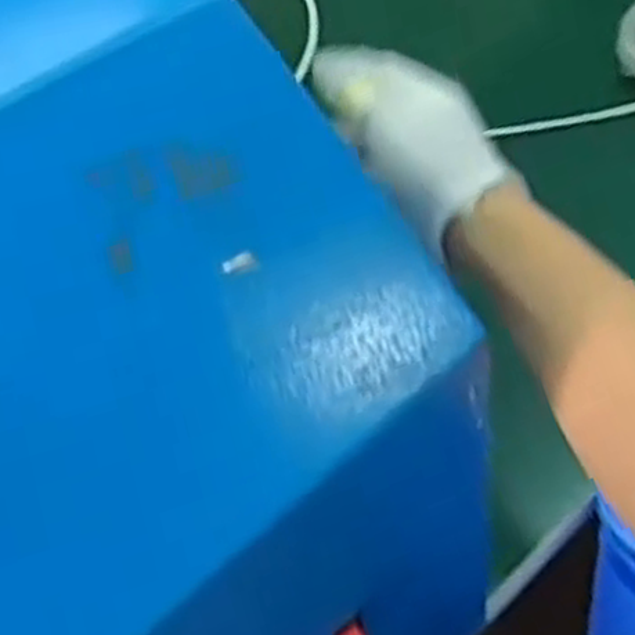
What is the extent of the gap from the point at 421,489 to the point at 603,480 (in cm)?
7.9

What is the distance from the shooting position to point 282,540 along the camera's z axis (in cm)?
32.8

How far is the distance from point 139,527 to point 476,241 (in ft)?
0.665

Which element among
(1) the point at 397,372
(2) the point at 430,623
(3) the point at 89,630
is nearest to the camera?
(3) the point at 89,630

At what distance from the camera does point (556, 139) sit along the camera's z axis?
2.416ft

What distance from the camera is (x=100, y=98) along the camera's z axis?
321 millimetres

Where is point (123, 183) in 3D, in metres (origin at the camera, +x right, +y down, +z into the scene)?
(-0.056, -0.039, 0.321)

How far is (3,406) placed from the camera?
303 mm

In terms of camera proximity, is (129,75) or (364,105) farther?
(364,105)

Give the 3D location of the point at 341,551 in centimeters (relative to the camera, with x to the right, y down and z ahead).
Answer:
(0.8, 7.3, 35.4)

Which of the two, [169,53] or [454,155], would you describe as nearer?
[169,53]

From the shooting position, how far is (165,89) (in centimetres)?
32.8

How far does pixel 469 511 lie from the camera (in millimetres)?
417

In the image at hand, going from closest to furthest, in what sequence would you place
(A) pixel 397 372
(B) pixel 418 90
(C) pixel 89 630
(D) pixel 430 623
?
(C) pixel 89 630
(A) pixel 397 372
(D) pixel 430 623
(B) pixel 418 90

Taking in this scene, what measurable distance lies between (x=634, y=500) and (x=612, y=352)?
0.054 meters

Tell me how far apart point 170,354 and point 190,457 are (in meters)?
0.029

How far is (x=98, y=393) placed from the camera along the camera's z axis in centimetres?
31.2

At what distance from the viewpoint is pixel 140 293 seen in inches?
12.51

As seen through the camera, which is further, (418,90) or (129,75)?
(418,90)

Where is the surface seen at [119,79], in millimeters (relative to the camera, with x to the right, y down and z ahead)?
(-58, -70, 324)

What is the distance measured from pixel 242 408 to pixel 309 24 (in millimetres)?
513

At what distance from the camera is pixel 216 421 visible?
1.051 feet
